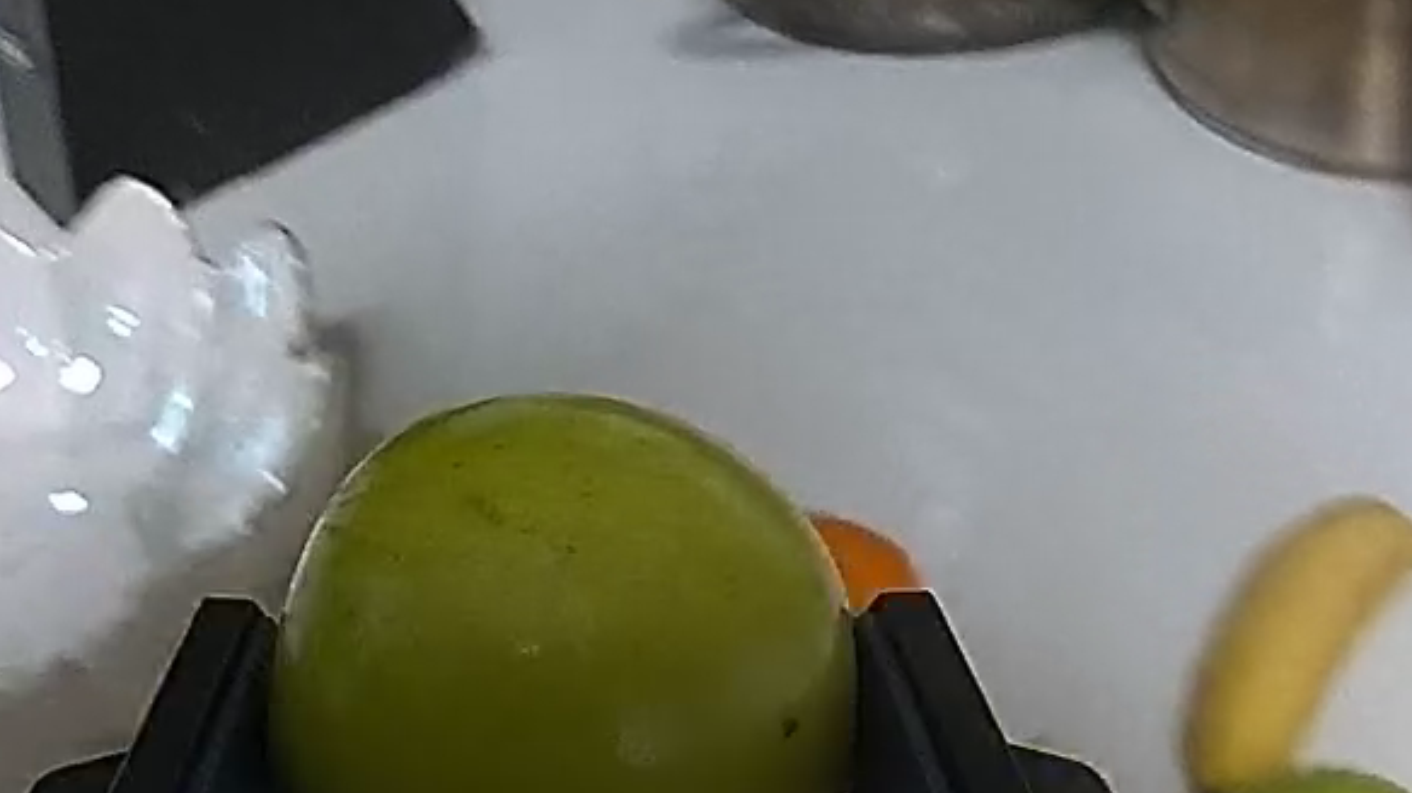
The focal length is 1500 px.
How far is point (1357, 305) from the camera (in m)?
0.38
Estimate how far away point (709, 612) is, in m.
0.10
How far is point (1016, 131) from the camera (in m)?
0.48
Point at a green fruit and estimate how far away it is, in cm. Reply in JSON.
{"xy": [559, 675], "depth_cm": 10.0}
